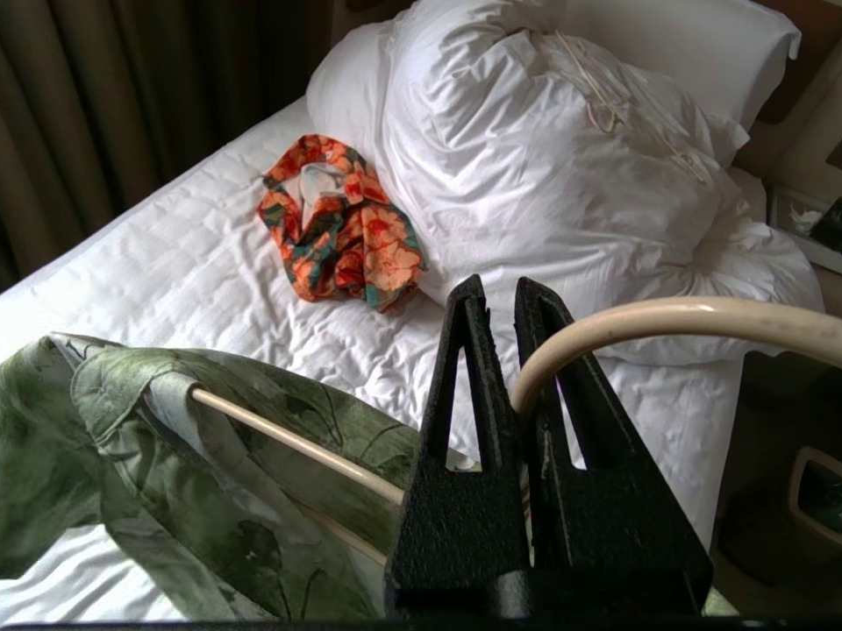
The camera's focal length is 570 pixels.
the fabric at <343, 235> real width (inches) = 9.0
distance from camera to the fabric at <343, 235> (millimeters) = 989
